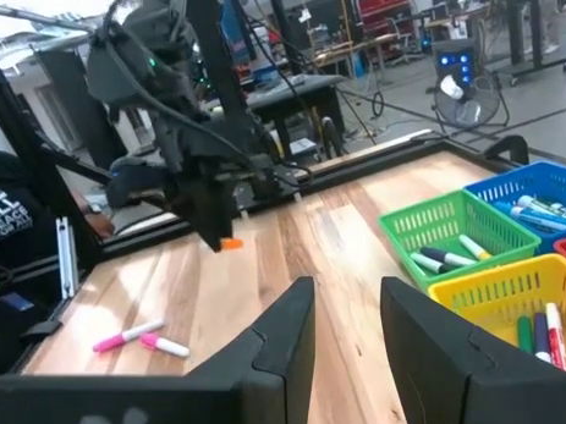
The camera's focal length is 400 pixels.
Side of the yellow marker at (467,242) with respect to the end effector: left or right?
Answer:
right
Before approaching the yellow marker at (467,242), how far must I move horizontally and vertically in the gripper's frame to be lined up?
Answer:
right: 17.2 centimeters and down: 12.8 centimeters
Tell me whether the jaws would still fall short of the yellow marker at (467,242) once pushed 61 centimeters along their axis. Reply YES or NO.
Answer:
NO
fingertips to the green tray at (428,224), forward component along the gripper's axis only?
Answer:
35.6 centimeters
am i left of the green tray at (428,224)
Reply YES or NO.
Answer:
YES
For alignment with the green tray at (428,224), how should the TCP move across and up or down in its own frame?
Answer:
right: 13.4 centimeters and down: 11.7 centimeters
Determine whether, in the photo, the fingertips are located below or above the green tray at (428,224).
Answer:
below
